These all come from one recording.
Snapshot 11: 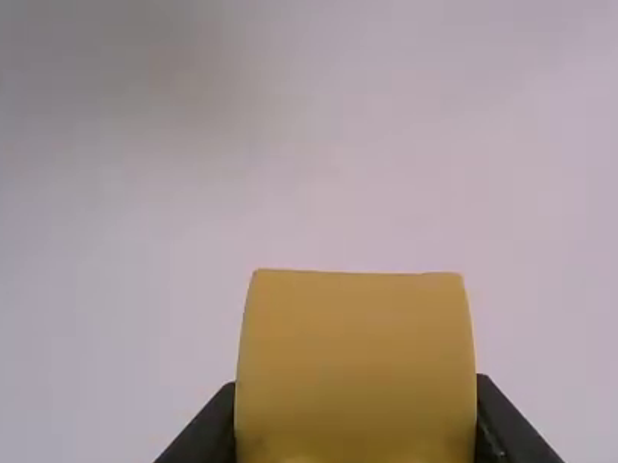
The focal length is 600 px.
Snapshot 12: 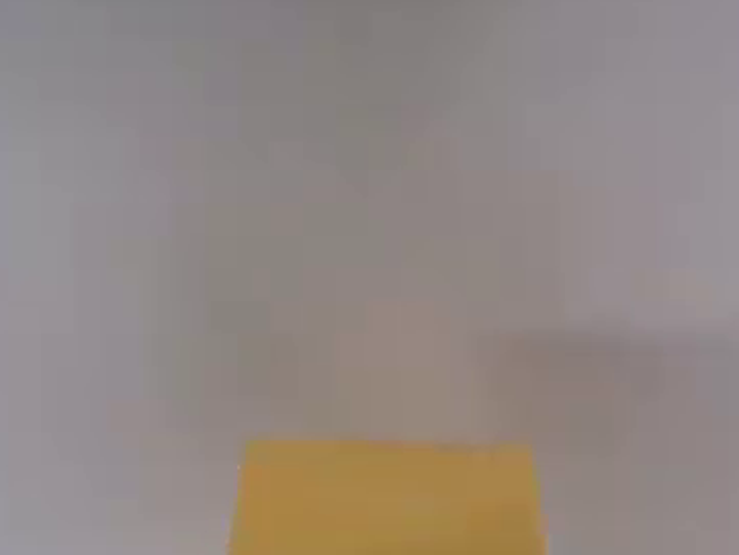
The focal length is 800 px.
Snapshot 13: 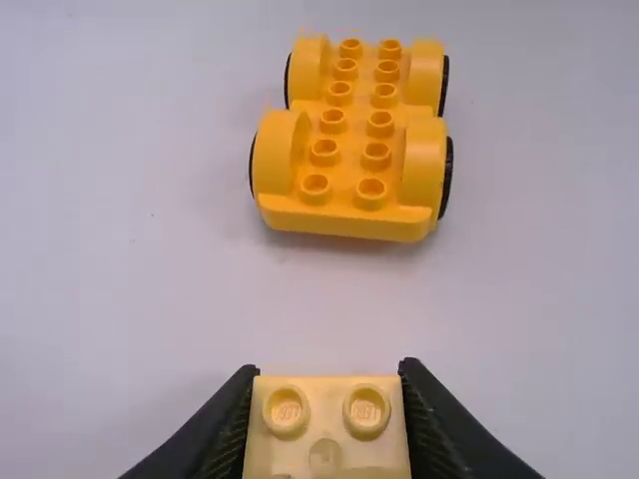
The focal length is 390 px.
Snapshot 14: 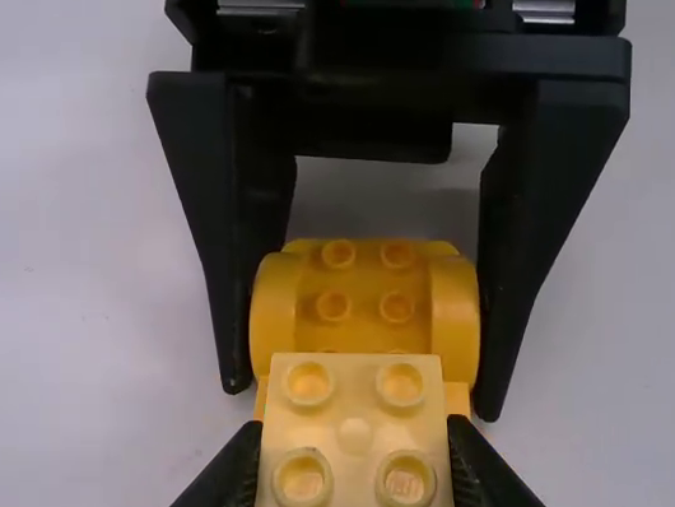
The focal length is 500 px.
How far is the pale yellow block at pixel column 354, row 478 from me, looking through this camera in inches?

About 3.2 inches.

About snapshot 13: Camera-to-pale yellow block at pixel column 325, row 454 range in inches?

About 3.0 inches.

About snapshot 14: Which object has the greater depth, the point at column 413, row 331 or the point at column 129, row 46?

The point at column 129, row 46.

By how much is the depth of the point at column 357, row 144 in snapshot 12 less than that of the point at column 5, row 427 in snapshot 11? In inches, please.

2.9 inches.

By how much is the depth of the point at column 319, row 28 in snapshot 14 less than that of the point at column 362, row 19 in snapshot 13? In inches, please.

4.6 inches.

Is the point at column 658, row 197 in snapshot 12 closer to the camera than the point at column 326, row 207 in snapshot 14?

Yes.

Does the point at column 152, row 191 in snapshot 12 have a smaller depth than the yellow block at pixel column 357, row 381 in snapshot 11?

No.

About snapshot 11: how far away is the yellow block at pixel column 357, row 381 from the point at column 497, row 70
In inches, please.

About 5.0 inches.

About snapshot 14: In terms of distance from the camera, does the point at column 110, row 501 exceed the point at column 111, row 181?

No.

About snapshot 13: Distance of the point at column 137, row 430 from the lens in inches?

About 3.8 inches.

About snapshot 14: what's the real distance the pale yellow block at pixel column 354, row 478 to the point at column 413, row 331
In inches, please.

About 1.5 inches.

